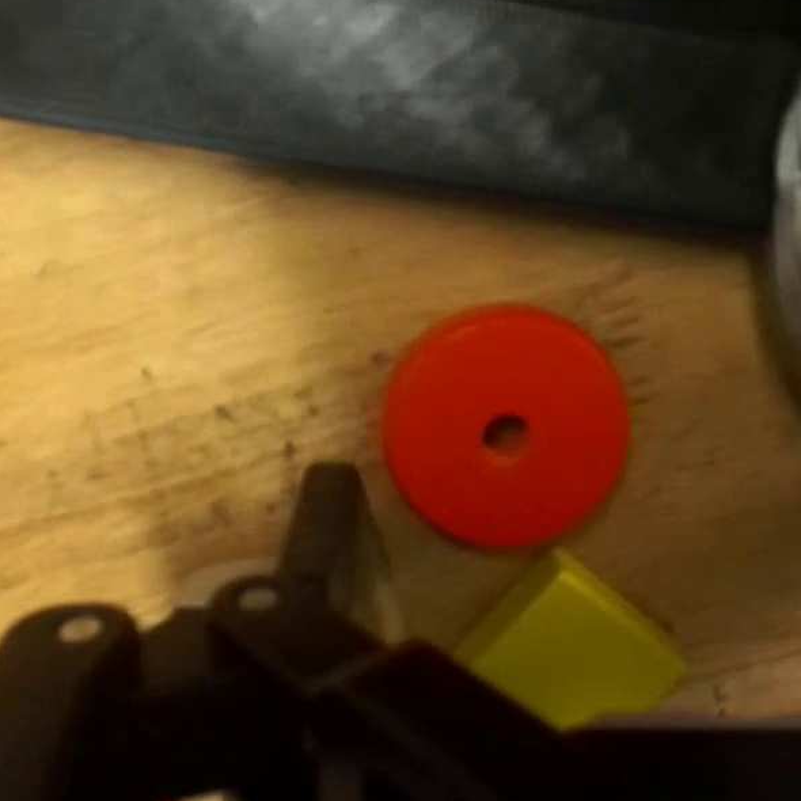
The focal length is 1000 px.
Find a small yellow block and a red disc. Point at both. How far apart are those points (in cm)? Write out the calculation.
Small yellow block: at (568, 650), depth ≈ 15.4 cm
Red disc: at (507, 413), depth ≈ 14.4 cm
Difference in the image plane ≈ 3.9 cm
Depth difference = 15.4 − 14.4 = 1.0 cm
Total distance = √(difference in the image plane² + depth difference²) = √(3.9² + 1.0²) = 4.0 cm
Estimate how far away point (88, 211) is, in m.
0.14
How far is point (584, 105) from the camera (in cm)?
12.8
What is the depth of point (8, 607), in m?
0.16
